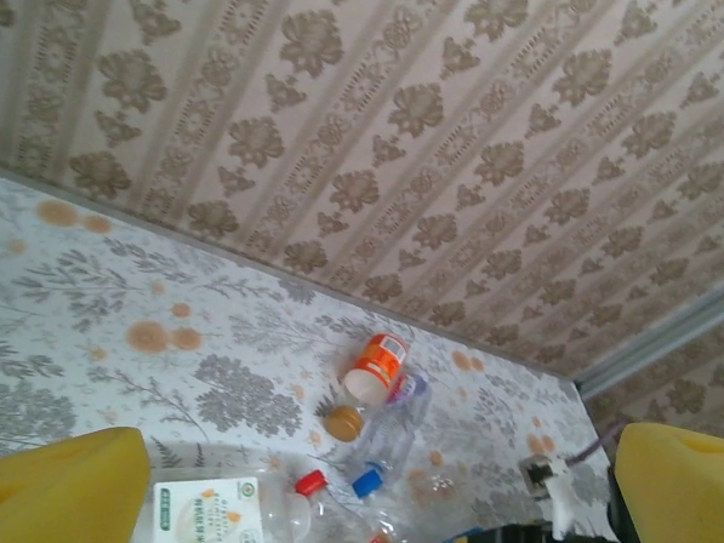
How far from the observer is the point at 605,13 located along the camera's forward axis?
1.619ft

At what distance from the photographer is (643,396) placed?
36.35 inches

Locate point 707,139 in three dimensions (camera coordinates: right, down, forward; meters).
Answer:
(0.463, -0.176, 0.617)

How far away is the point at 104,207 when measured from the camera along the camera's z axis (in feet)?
1.951

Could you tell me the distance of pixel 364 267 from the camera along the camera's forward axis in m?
0.731

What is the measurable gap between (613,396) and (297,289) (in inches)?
28.64

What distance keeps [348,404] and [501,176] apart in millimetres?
360

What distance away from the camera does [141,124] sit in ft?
1.769

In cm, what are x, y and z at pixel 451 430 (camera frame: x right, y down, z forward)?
(12.9, 23.0, 67.5)

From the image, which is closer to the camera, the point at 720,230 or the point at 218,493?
the point at 218,493

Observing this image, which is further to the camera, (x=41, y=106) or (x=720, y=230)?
(x=720, y=230)

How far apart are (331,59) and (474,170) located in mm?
235

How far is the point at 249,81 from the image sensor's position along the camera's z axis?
515 millimetres

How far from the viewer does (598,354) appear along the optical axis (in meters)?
0.974

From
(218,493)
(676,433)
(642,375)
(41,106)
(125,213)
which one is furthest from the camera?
(642,375)

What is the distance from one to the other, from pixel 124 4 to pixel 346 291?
0.470 m

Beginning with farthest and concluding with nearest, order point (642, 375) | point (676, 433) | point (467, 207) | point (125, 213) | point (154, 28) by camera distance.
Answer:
1. point (642, 375)
2. point (467, 207)
3. point (125, 213)
4. point (154, 28)
5. point (676, 433)

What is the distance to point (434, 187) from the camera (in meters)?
0.636

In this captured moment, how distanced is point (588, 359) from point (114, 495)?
1.055 m

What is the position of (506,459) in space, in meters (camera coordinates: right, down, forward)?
(0.217, 0.284, 0.701)

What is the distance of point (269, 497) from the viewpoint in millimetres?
412

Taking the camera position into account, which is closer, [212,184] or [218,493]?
[218,493]

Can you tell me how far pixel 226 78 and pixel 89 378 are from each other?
334 mm
